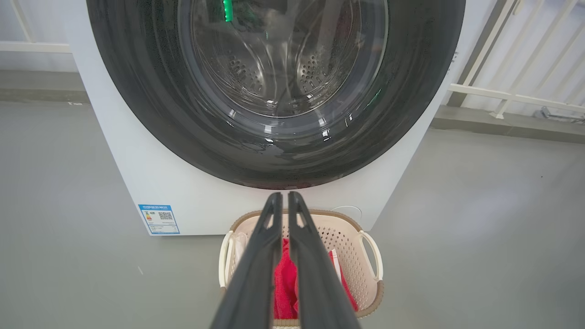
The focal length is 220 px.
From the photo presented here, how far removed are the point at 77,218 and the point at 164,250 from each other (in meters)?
0.260

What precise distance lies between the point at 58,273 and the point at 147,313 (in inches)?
8.98

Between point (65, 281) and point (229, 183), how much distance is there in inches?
16.27

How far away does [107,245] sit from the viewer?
53.9 centimetres

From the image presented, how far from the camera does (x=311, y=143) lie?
450 mm

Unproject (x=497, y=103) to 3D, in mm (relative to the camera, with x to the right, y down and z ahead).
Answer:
(1332, -459, 1391)

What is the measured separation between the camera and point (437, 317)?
56.2cm

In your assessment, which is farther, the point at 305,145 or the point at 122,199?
the point at 122,199

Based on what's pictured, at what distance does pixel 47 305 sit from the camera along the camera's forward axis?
419mm

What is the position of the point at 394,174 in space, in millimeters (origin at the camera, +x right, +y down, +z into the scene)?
(228, 1, 492)

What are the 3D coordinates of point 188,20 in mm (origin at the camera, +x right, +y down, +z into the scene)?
(-143, -214, 306)

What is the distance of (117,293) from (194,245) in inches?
7.20

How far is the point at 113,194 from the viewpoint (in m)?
0.656

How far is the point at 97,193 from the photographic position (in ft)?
2.115

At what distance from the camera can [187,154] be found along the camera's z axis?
15.76 inches

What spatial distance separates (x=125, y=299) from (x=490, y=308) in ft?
3.098

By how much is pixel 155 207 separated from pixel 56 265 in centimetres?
26.0

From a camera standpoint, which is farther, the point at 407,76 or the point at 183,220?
the point at 183,220

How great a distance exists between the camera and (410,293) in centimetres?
60.3

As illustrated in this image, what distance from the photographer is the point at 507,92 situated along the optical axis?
1.320m
